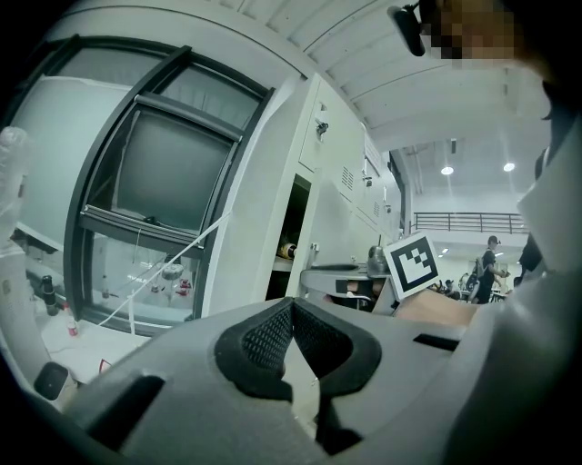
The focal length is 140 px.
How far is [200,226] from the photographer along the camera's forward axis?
87.0 centimetres

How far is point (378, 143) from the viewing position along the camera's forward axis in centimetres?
140.5

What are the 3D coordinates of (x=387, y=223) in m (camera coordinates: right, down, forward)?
(0.595, -0.032, 0.738)

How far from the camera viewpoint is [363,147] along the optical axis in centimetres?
52.4

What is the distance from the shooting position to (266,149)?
16.86 inches

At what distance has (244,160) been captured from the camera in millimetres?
854

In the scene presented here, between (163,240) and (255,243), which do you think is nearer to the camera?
(255,243)

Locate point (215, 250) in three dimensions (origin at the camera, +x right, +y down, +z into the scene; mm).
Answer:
(-427, 121, 725)

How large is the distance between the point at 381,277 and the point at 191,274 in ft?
4.827

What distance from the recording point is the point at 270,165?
1.149 feet

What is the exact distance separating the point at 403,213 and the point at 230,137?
607.7 cm

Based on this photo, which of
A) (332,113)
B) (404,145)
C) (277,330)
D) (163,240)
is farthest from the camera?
(404,145)

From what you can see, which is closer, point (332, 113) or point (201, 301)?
point (332, 113)

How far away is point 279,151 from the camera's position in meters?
0.332

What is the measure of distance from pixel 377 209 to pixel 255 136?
950mm

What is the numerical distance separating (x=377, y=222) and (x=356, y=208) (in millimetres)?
245

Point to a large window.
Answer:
[173, 173]

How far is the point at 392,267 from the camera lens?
132 millimetres
